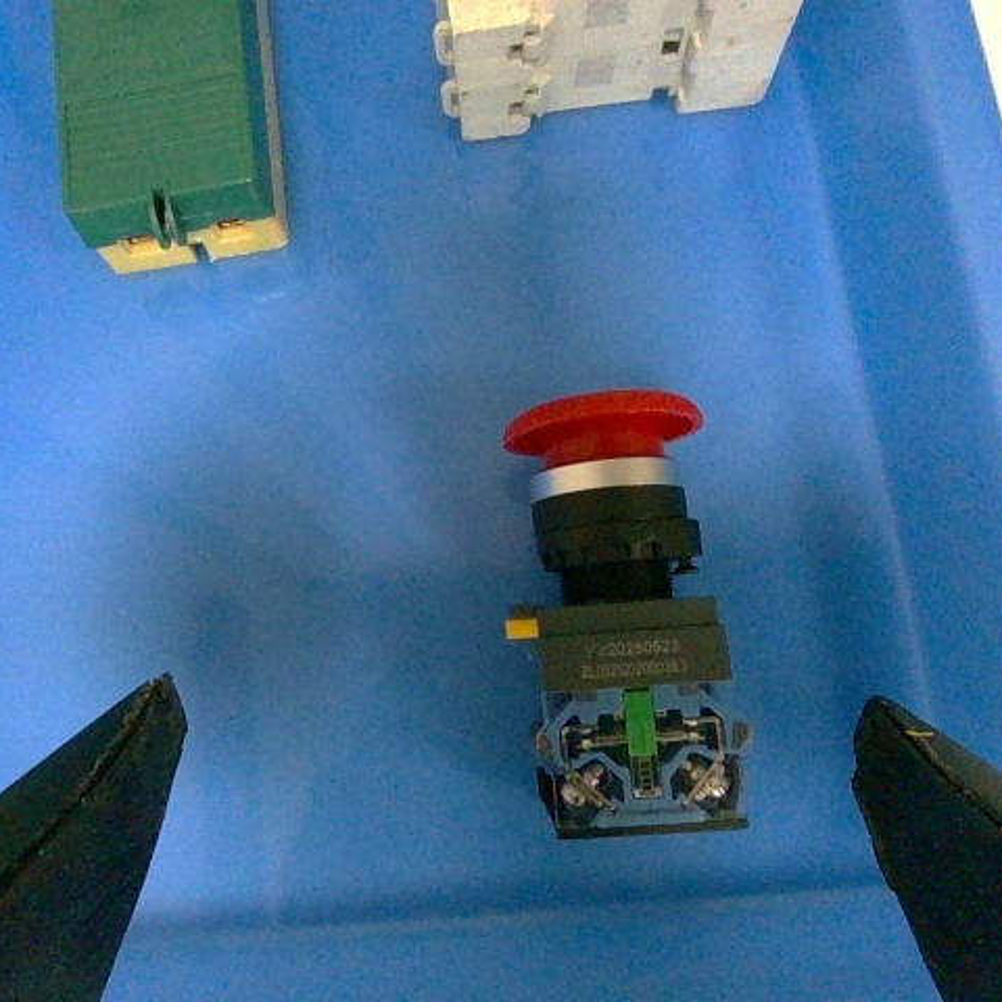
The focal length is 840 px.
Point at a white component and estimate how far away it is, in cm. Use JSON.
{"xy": [614, 59], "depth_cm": 18.5}
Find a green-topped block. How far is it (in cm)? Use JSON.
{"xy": [165, 126], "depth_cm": 17.8}
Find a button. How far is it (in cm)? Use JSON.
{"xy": [629, 648], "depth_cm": 14.4}
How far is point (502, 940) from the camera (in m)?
0.16
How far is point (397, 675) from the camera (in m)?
0.18
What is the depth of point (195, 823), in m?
0.17
